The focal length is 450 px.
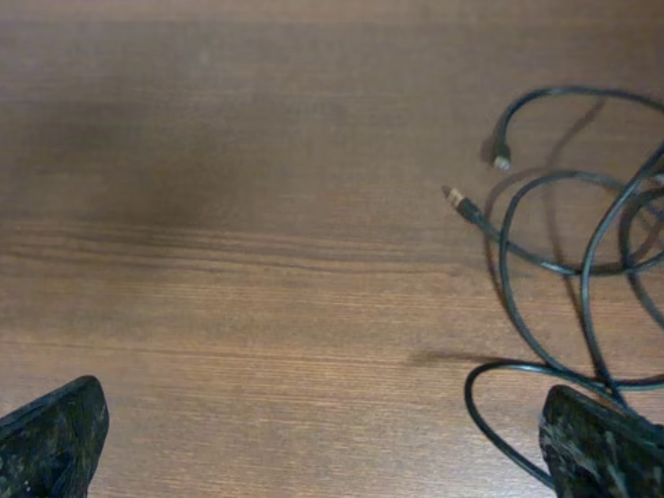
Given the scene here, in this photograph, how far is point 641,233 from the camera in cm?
38.3

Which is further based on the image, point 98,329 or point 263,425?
point 98,329

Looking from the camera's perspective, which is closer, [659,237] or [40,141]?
[659,237]

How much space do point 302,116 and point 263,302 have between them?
0.600 ft

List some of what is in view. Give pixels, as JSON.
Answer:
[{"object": "cables", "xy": [585, 277]}]

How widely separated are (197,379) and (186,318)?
49 millimetres

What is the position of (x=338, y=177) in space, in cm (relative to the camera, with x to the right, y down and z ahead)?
(0.5, -6.4, 40.3)

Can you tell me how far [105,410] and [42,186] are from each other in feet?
1.269

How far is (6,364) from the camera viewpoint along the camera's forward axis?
34.5cm

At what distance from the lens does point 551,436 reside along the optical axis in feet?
0.306

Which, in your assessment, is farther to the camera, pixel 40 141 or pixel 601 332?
pixel 40 141

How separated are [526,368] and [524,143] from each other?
0.673 ft

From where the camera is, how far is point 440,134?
41.9 cm

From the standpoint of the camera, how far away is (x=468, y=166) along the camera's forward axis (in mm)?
407

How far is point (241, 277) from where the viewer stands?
37.0cm

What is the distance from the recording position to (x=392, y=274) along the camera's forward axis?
37.0cm

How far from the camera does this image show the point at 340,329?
35.4 centimetres

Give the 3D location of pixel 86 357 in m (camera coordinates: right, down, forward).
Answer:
(-0.192, 0.085, 0.347)
